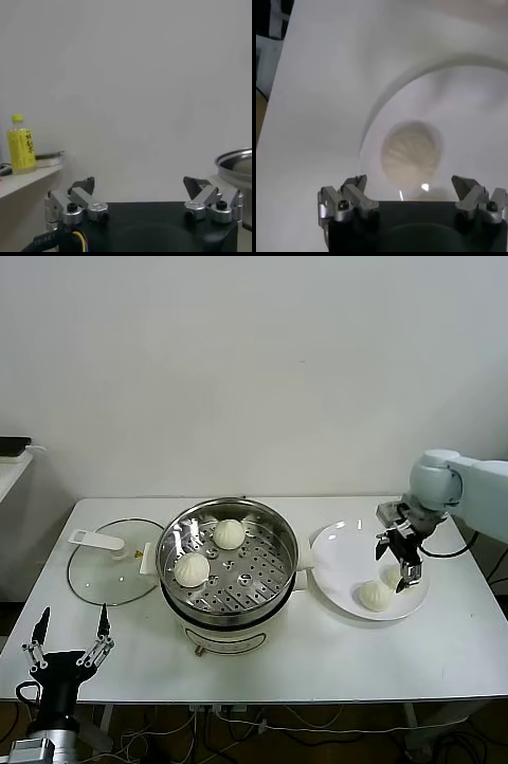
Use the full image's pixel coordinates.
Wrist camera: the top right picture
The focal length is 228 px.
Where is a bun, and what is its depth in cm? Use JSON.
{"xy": [411, 152], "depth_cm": 33.9}
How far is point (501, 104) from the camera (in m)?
0.332
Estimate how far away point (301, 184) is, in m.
0.345
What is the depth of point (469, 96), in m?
0.332
